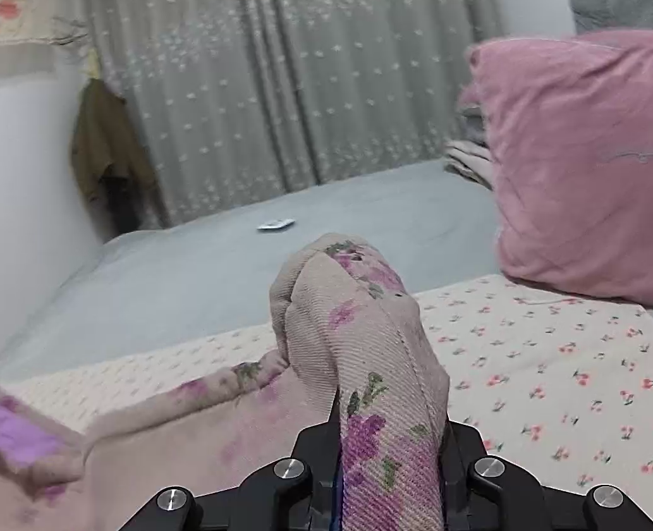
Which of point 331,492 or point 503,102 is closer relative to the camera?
point 331,492

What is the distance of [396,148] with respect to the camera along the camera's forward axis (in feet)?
7.409

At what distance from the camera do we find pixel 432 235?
0.660m

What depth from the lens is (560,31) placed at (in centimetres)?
137.2

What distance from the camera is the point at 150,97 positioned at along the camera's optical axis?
2.169 meters

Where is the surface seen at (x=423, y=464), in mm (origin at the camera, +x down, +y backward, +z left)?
(42, -72, -19)

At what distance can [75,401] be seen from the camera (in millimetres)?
461

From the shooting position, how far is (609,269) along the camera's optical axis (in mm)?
350

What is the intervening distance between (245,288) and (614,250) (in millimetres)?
561

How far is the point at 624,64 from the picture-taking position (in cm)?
34.1

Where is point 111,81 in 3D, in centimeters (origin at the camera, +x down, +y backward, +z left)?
(-122.9, -212.3, 149.1)

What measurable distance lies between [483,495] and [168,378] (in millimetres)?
464

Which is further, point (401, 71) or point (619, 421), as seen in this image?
point (401, 71)

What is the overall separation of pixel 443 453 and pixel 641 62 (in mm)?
545

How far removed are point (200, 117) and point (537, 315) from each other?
231.9 centimetres

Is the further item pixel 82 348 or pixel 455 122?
pixel 455 122

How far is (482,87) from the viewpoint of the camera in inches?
19.23

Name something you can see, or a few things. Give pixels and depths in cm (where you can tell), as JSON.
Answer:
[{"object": "dark olive jacket", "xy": [105, 146], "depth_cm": 195.4}, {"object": "bed", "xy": [326, 203]}, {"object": "cream cloth", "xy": [642, 399], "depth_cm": 21.9}]
